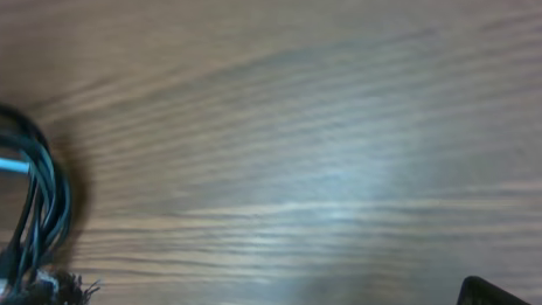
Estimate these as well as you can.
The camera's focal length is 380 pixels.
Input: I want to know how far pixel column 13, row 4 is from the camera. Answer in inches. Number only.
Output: 14.4
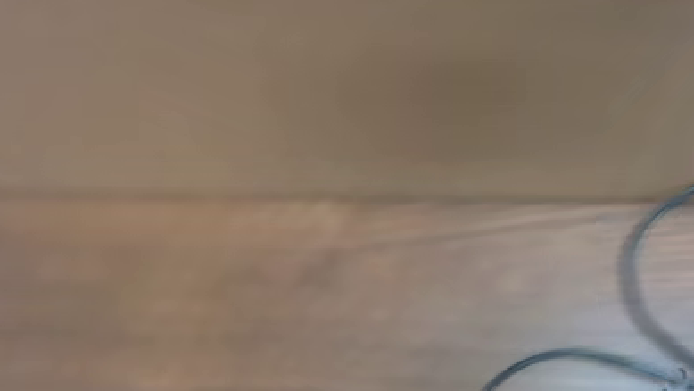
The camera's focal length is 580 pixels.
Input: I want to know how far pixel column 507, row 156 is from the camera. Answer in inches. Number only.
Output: 16.4
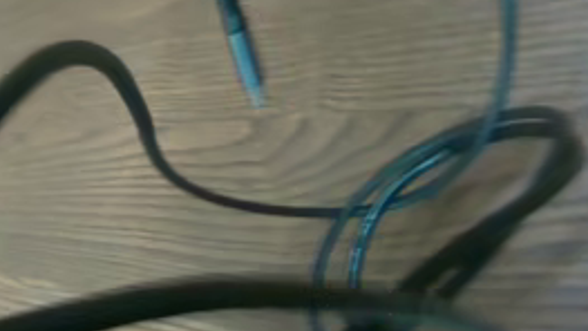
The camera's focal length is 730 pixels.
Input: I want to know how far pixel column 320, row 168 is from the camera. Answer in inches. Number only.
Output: 15.8
